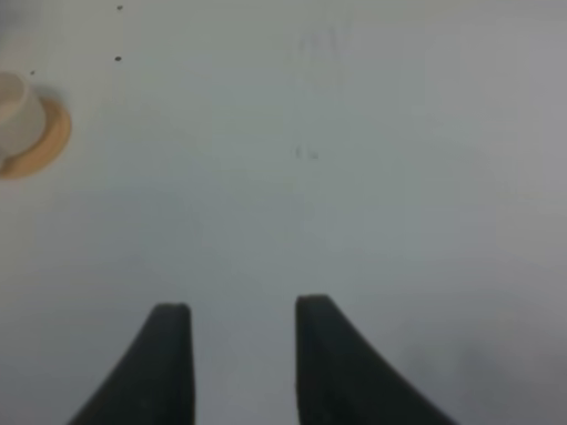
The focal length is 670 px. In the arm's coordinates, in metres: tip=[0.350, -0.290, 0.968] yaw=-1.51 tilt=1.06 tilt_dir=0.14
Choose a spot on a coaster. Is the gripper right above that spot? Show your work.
Coaster: pixel (28, 163)
Going straight down, the gripper lands: below the image
Offset right in the image ≈ -0.168 m
Offset up in the image ≈ 0.244 m
Image right, in the arm's axes = (cos(yaw), sin(yaw)) = (cos(-1.51), sin(-1.51)) = (0.061, -0.998)
Image up, in the arm's axes = (-sin(yaw), cos(yaw)) = (0.998, 0.061)
Move = offset right * image right + offset up * image up = -0.168 * (0.061, -0.998) + 0.244 * (0.998, 0.061) = (0.233, 0.183) m
Target = tip + move = (0.350, -0.290) + (0.233, 0.183) = (0.583, -0.107) m
Length of the move = sqrt(0.233^2 + 0.183^2) = 0.296 m
Lined up (within 0.02 m)? 0.296 >= 0.02, so no
